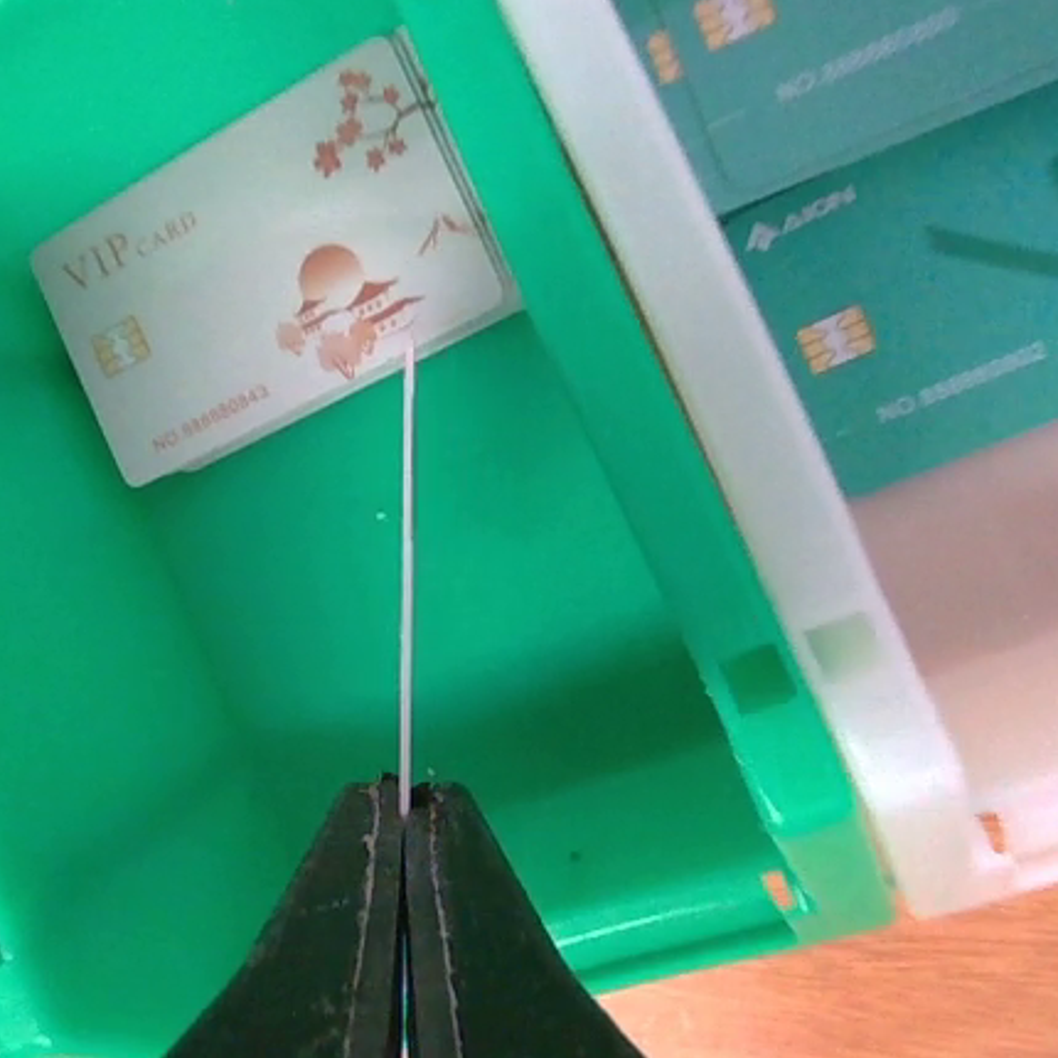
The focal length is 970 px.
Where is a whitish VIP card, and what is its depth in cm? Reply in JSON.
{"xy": [264, 274], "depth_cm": 18.5}
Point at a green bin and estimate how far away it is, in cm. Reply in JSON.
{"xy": [89, 695], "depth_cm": 17.0}
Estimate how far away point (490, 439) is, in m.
0.189
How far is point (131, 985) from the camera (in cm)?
15.1
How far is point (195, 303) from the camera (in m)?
0.190
